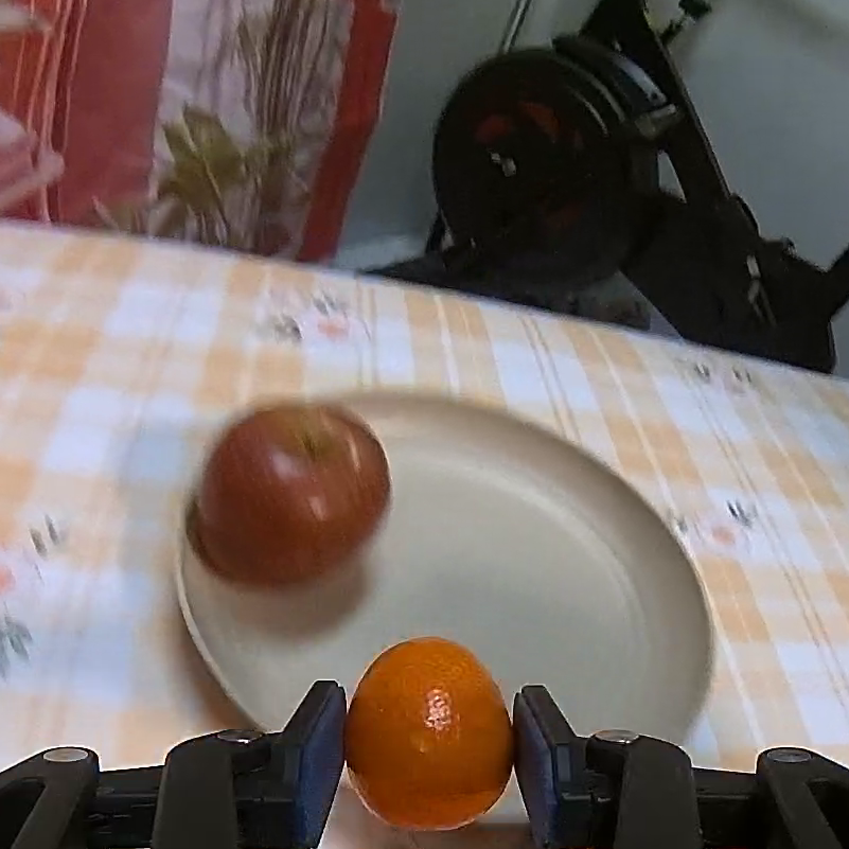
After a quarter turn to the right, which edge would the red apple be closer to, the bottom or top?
top
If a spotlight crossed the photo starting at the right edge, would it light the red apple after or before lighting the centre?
after
